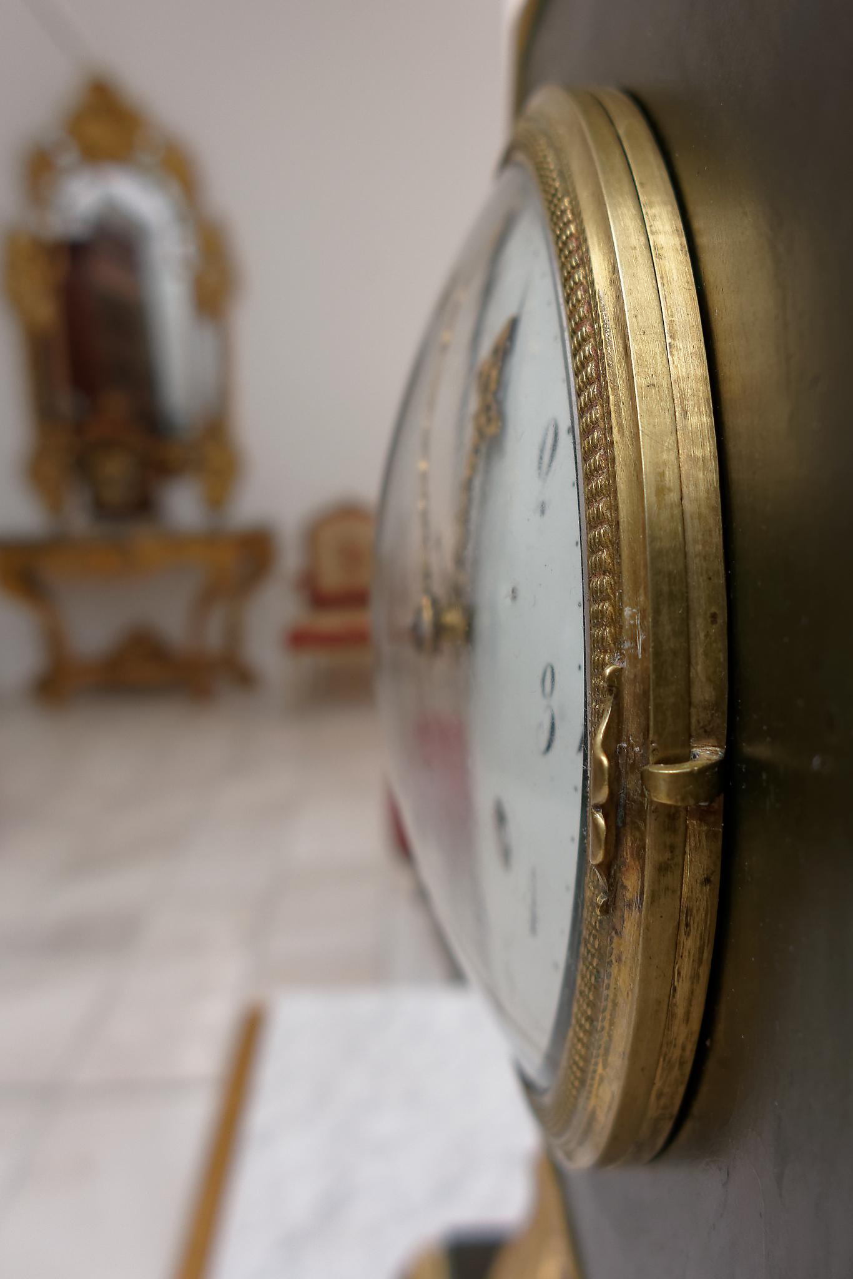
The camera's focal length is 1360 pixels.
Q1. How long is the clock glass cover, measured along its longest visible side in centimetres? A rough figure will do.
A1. 15 cm

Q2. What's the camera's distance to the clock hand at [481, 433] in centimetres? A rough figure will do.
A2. 22 cm

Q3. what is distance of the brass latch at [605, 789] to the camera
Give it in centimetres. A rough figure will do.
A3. 17 cm

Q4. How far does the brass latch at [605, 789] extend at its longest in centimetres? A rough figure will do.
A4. 3 cm

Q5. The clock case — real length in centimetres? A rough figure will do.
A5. 13 cm

